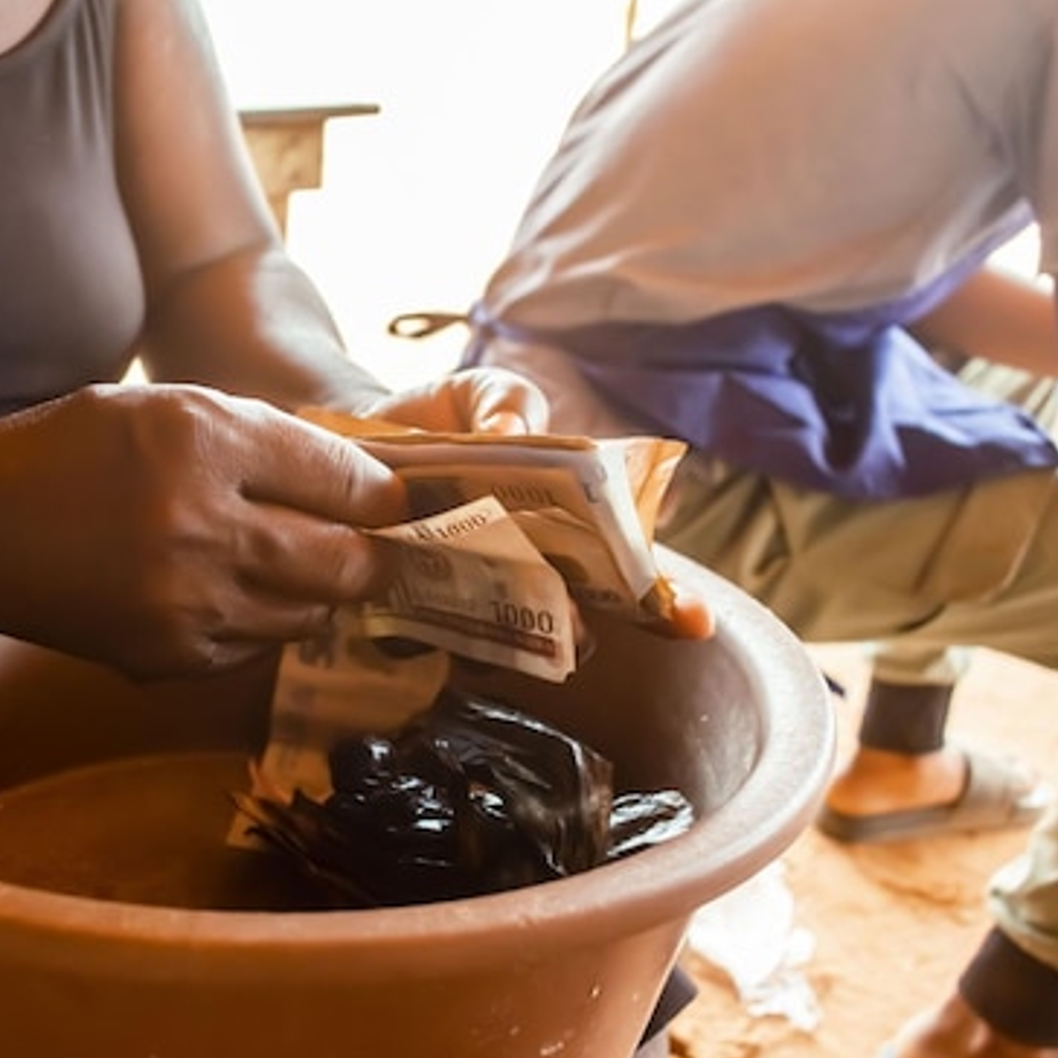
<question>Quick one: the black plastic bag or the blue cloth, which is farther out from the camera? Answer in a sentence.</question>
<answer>The farther one is the blue cloth.</answer>
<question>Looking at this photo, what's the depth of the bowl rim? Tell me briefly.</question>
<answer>About 681mm from the camera.</answer>
